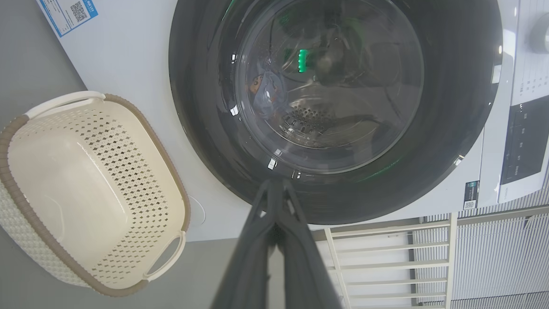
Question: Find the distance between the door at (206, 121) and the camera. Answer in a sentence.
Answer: It's roughly 40.1 centimeters from the lens.

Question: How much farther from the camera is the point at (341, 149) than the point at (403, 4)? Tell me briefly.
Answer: By about 12.3 centimeters.

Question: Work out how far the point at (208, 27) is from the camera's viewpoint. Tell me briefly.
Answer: Depth: 34.5 centimeters.

